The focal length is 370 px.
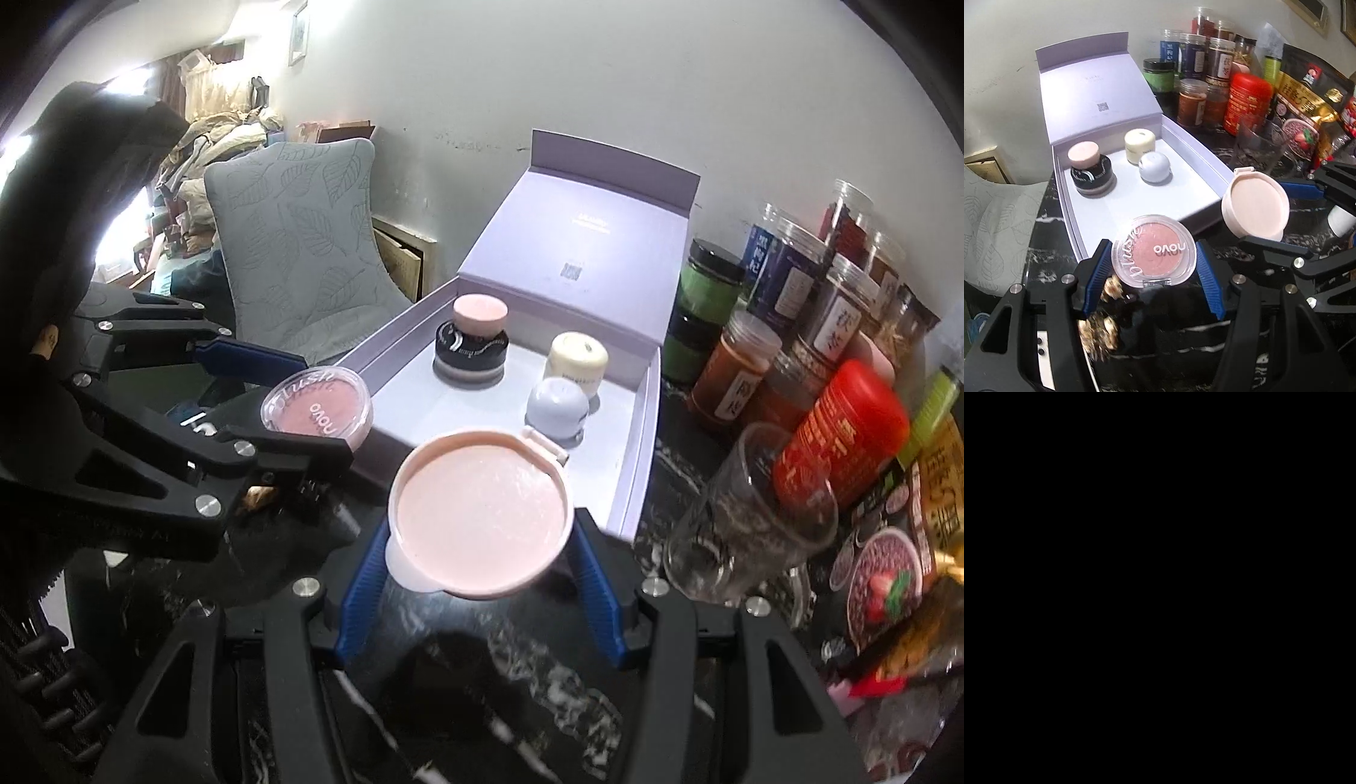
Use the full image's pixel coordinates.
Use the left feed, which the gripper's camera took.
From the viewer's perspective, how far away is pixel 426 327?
0.35m

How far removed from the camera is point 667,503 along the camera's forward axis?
270 mm

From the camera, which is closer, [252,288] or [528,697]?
[528,697]

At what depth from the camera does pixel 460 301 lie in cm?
33.8

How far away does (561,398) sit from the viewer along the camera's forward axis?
11.23 inches

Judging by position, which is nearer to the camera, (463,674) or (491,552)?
(491,552)

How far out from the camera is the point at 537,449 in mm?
126

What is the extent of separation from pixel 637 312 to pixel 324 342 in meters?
0.69

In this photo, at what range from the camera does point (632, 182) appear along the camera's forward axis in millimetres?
380

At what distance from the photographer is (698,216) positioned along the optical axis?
0.39 metres

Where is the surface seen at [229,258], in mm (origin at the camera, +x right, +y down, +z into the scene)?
(-544, -349, 619)

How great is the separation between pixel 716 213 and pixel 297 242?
0.83m

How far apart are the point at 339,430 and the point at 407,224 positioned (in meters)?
0.97

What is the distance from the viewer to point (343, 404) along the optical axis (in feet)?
0.51

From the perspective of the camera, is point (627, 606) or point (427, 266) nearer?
point (627, 606)

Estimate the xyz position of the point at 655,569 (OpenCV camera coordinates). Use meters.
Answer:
(0.127, 0.108, 0.228)

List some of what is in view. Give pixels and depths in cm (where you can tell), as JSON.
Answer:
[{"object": "round pale pink case", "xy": [479, 522], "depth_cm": 11.3}, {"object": "leaf-patterned chair", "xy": [301, 242], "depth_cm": 72.5}, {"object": "glass mug", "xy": [754, 520]}]

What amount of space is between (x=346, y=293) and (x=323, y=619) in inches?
35.27
